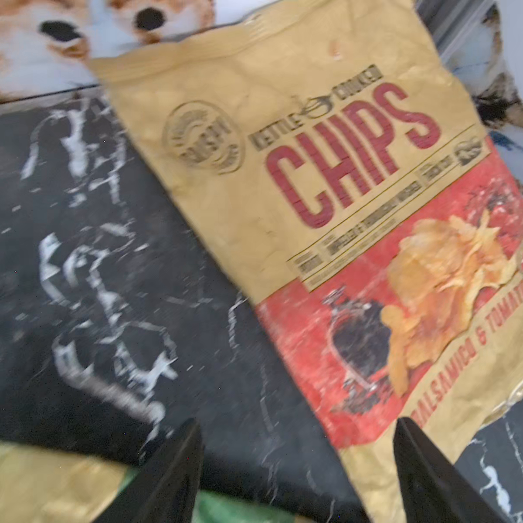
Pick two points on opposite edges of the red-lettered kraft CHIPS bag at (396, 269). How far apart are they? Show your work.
Actual size ~ 28.3 cm
Endpoints: (241, 23), (491, 418)
Size in the image = sqrt((491 - 241)**2 + (418 - 23)**2) = 467 px
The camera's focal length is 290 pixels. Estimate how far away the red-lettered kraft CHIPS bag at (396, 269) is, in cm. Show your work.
Distance = focal length * actual size / size in the image = 290 * 28.3 / 467 = 17.6 cm
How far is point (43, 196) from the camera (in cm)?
16.1
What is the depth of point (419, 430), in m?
0.09
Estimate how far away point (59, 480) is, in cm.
12.4
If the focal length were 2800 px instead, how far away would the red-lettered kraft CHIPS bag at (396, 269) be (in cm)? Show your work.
Distance = focal length * actual size / size in the image = 2800 * 28.3 / 467 = 169.7 cm
